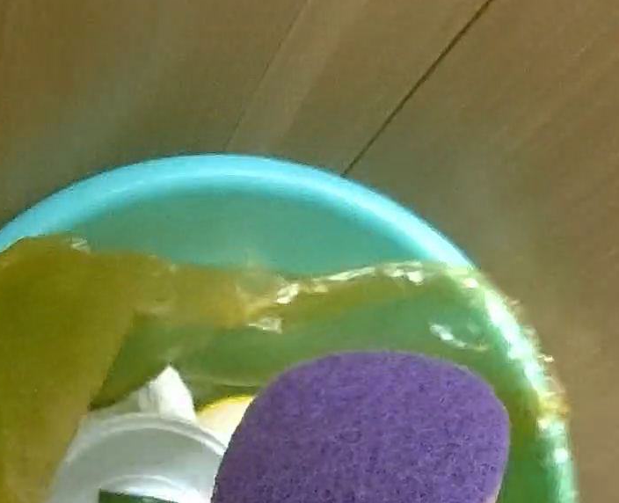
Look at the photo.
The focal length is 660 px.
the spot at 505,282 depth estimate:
353 millimeters
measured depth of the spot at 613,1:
245 millimeters
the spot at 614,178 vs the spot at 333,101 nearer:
the spot at 614,178
